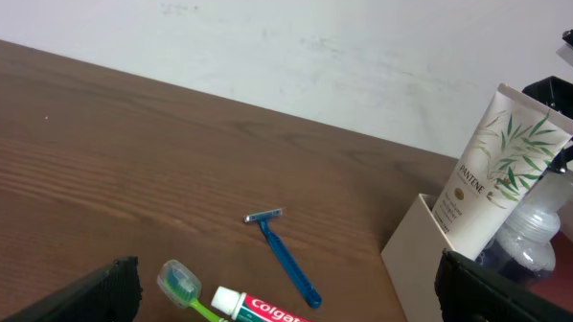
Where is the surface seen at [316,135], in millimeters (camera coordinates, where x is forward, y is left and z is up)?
(577, -55, 47)

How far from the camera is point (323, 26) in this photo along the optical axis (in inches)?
20.83

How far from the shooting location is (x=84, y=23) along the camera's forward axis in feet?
1.737

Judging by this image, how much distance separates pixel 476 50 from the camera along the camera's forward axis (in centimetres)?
54.9

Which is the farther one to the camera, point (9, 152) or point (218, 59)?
point (218, 59)

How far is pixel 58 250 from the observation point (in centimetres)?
25.9

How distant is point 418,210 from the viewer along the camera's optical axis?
1.001 ft

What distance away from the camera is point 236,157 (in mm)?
445

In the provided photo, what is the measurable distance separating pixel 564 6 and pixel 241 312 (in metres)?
0.673

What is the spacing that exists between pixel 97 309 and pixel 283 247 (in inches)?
10.17

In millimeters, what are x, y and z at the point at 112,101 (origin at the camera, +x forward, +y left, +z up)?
(483, 274, 94)

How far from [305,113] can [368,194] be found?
0.743 ft

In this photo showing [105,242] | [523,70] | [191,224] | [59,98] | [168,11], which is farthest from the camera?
[523,70]

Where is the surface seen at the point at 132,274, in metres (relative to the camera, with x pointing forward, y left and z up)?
(0.092, 0.046, -0.034)

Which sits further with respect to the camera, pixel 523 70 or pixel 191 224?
pixel 523 70

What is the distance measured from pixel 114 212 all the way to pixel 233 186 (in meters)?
0.136

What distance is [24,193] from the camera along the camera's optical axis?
0.296m

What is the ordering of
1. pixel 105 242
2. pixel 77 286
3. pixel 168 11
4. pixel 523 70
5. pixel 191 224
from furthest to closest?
pixel 523 70, pixel 168 11, pixel 191 224, pixel 105 242, pixel 77 286

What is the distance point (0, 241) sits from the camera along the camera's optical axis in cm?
25.1

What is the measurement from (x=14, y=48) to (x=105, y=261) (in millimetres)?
513

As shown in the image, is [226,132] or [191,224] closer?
[191,224]

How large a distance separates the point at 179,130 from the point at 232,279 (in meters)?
0.261

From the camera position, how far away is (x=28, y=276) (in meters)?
0.234
